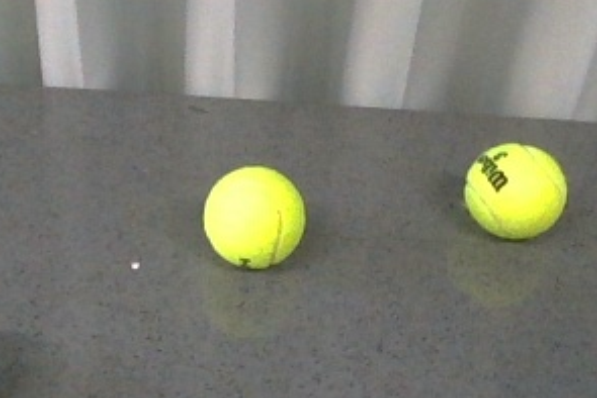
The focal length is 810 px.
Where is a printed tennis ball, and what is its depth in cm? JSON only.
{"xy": [517, 184], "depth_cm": 55.6}
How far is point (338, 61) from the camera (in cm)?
75.2
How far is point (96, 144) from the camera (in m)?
0.676
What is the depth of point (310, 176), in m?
0.649
